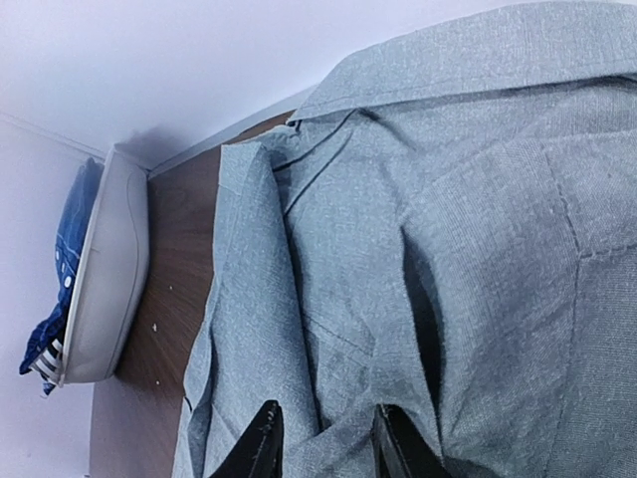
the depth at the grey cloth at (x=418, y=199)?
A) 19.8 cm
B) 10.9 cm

B

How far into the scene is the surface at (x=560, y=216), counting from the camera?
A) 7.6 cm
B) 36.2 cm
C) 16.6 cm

A

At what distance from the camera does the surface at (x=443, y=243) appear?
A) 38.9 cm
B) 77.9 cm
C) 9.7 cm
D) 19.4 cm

C

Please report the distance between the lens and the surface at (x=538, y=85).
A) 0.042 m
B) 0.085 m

B

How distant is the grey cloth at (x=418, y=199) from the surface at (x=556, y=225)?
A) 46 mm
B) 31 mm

A

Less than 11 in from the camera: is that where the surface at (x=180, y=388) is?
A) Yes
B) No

A

